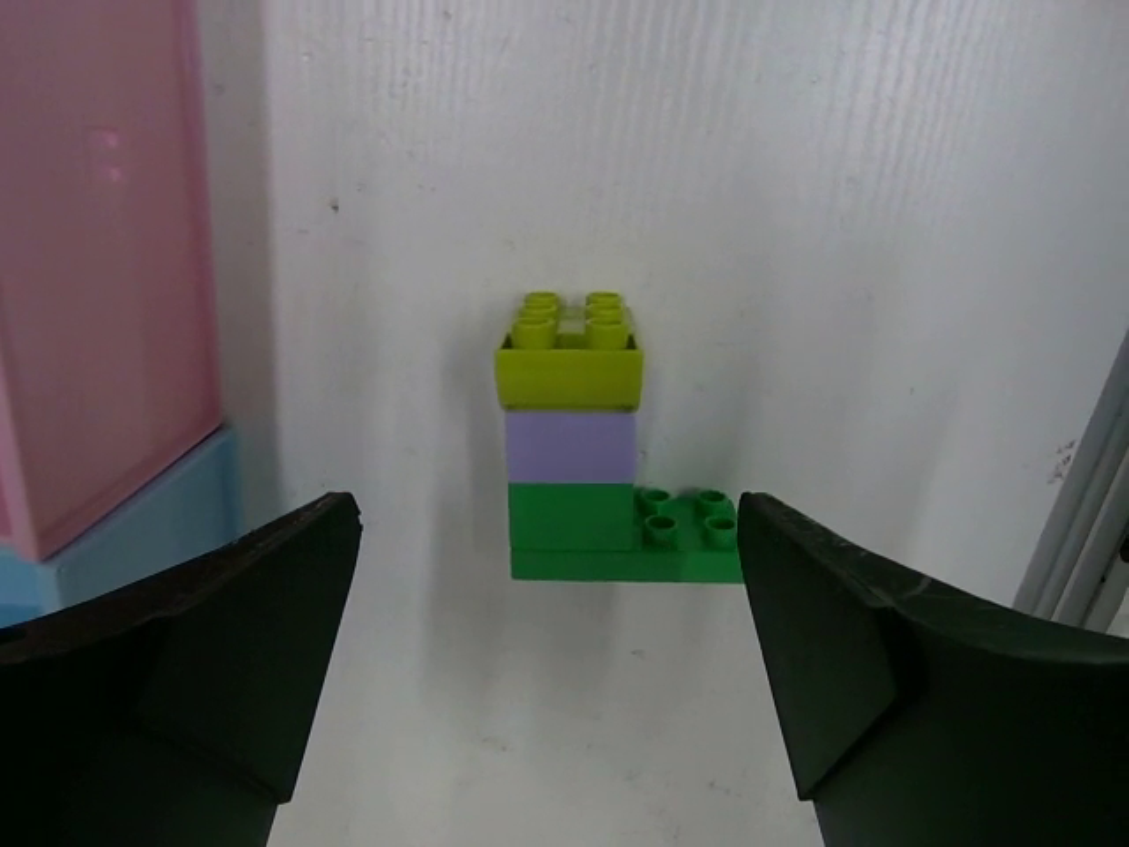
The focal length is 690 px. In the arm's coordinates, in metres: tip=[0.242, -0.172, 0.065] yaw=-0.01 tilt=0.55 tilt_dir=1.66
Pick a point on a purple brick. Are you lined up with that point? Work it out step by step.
Purple brick: pixel (551, 445)
Going straight down, the gripper lands at: (549, 476)
Error right in the image ≈ 0.000 m
Error up in the image ≈ 0.008 m
Image right, in the arm's axes = (cos(yaw), sin(yaw)) = (cos(-0.01), sin(-0.01)) = (1.000, -0.010)
Image up, in the arm's axes = (-sin(yaw), cos(yaw)) = (0.010, 1.000)
Move = error right * image right + error up * image up = 0.000 * (1.000, -0.010) + 0.008 * (0.010, 1.000) = (0.000, 0.008) m
Goal = tip + move = (0.242, -0.172) + (0.000, 0.008) = (0.242, -0.164) m
Distance to move = sqrt(0.000^2 + 0.008^2) = 0.008 m
Lined up (within 0.02 m)? 0.008 < 0.02, so yes
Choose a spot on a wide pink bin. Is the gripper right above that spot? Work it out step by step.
Wide pink bin: pixel (108, 322)
Going straight down, the gripper lands at: (549, 476)
Error right in the image ≈ -0.093 m
Error up in the image ≈ 0.039 m
Image right, in the arm's axes = (cos(yaw), sin(yaw)) = (cos(-0.01), sin(-0.01)) = (1.000, -0.010)
Image up, in the arm's axes = (-sin(yaw), cos(yaw)) = (0.010, 1.000)
Move = error right * image right + error up * image up = -0.093 * (1.000, -0.010) + 0.039 * (0.010, 1.000) = (-0.093, 0.040) m
Goal = tip + move = (0.242, -0.172) + (-0.093, 0.040) = (0.149, -0.132) m
Distance to move = sqrt((-0.093)^2 + 0.040^2) = 0.101 m
Lined up (within 0.02 m)? 0.101 >= 0.02, so no
